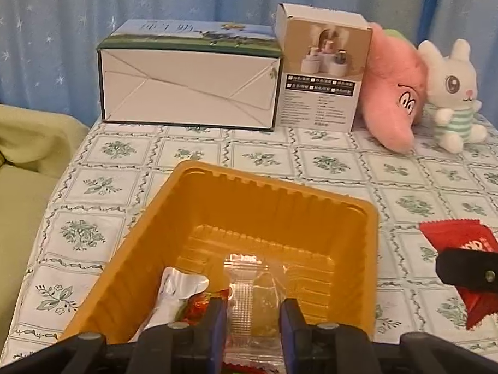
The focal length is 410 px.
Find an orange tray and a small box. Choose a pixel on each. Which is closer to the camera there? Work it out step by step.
Orange tray: at (353, 245), depth: about 40.2 cm
Small box: at (324, 68), depth: about 59.8 cm
Comparison: 40.2 < 59.8
Closer to the camera: orange tray
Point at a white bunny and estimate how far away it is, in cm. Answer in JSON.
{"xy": [452, 93], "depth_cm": 60.1}
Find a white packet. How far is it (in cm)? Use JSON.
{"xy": [170, 299], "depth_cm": 34.3}
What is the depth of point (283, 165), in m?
0.568
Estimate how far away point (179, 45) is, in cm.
55.7
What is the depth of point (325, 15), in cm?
57.7
